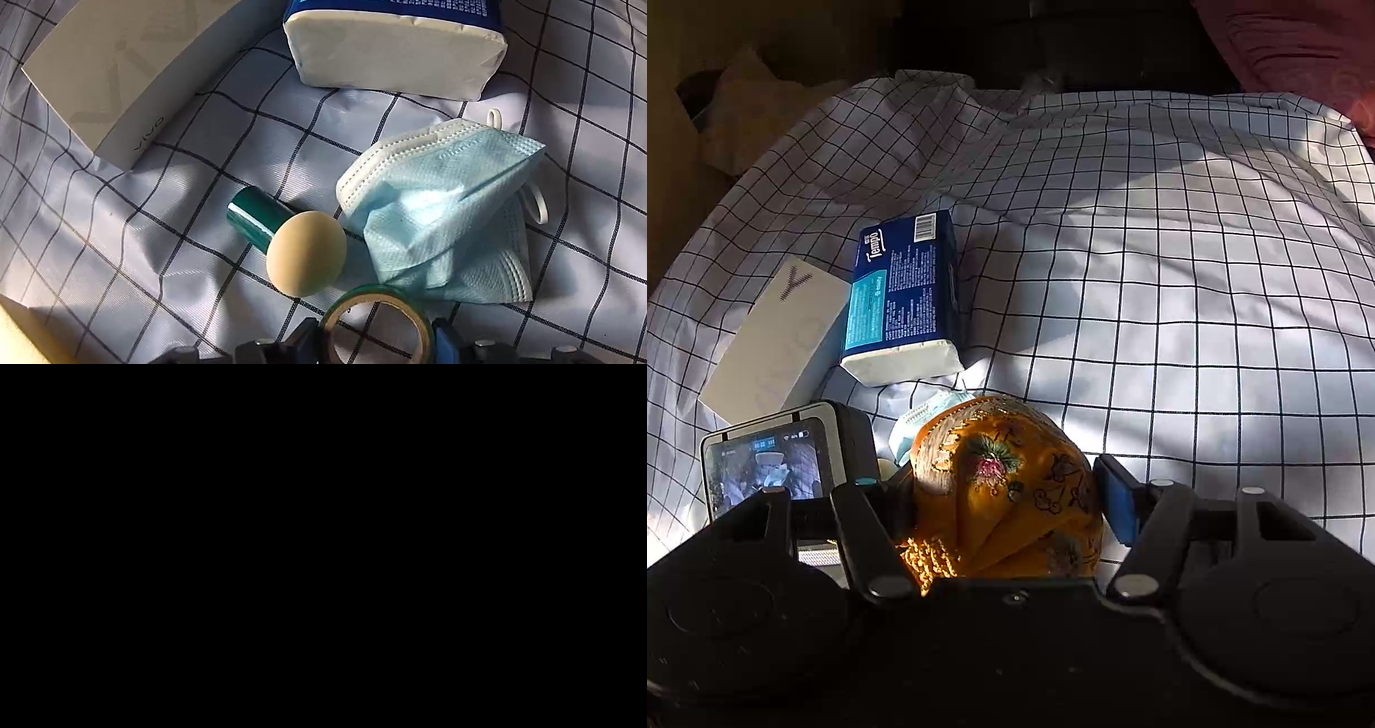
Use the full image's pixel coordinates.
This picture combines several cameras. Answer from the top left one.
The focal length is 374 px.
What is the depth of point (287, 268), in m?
0.14
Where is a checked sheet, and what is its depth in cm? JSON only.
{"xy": [619, 156], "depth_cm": 17.9}
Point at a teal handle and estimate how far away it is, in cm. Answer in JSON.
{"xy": [259, 217], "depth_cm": 15.7}
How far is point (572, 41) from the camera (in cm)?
19.9
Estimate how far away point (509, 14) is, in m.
0.20
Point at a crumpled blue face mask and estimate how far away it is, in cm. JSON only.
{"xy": [445, 210], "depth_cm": 13.8}
